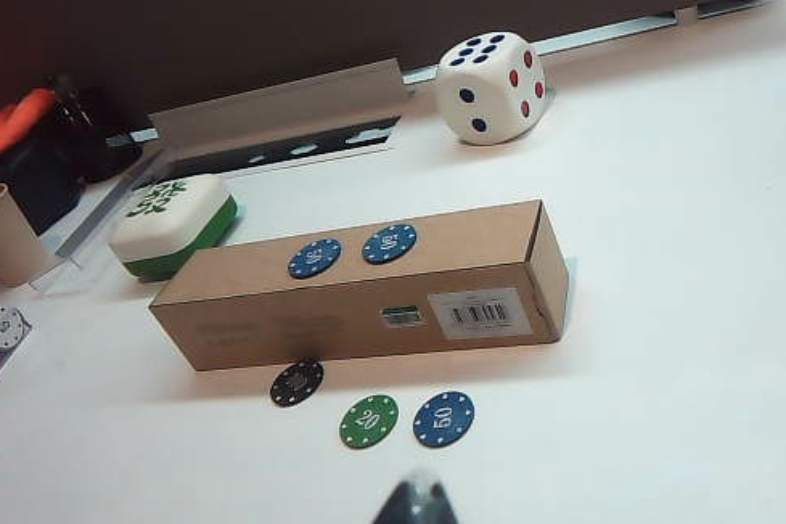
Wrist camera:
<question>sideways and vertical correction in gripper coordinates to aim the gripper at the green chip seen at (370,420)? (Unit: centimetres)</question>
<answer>The gripper should go 7.1 cm to the left and 27.7 cm down.</answer>
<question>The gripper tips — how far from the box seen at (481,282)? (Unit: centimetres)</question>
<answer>35.1 cm, roughly.</answer>
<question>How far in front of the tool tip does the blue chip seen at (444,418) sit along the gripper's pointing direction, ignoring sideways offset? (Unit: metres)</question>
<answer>About 0.243 m along the axis.</answer>
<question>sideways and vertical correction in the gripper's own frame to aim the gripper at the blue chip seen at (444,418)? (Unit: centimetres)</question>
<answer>Aligning the claw with the blue chip seen at (444,418) in the gripper frame takes 2.2 cm to the left and 25.9 cm down.</answer>
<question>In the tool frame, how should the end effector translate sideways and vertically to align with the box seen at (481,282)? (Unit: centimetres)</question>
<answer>To center the box seen at (481,282) on the tool axis, the gripper moves 0.1 cm to the left and 19.4 cm down.</answer>
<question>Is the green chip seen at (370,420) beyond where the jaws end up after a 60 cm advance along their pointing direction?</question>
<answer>No</answer>
